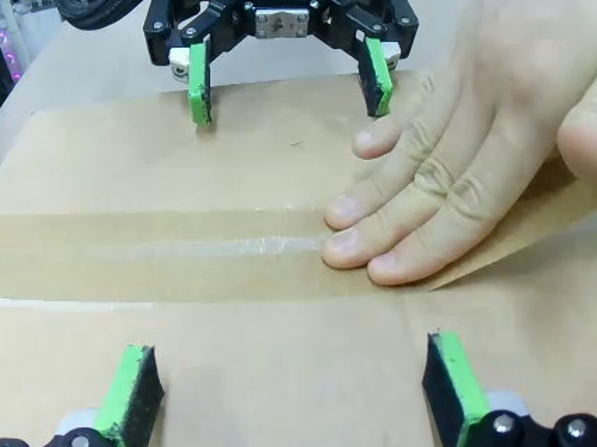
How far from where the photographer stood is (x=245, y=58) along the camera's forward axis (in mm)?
529

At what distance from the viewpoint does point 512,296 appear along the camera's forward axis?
162 mm

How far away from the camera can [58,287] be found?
0.567 feet

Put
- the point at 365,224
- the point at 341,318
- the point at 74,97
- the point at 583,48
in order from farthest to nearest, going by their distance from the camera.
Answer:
the point at 74,97 → the point at 365,224 → the point at 341,318 → the point at 583,48

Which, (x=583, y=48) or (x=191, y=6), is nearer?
(x=583, y=48)

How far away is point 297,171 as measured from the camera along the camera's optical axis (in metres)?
0.234

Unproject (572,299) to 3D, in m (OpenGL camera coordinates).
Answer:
(0.095, -0.027, -0.158)

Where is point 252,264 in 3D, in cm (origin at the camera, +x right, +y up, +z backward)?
(-1.6, -1.5, -18.1)

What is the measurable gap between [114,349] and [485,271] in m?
0.131

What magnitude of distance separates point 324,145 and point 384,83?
4.4 centimetres

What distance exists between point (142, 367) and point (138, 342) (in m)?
0.033

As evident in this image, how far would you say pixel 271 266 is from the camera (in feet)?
0.594

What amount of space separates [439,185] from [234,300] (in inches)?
3.23

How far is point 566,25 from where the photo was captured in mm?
129

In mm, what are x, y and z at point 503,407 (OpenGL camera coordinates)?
(47, -42, -105)

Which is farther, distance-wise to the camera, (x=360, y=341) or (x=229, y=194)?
(x=229, y=194)

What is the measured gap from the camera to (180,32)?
9.83 inches

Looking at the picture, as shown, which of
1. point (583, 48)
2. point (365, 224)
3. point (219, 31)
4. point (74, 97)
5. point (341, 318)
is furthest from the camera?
point (74, 97)

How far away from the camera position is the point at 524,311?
0.157 metres

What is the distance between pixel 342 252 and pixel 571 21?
11.3 centimetres

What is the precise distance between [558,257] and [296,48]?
0.432 metres

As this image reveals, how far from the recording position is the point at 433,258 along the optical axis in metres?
0.171
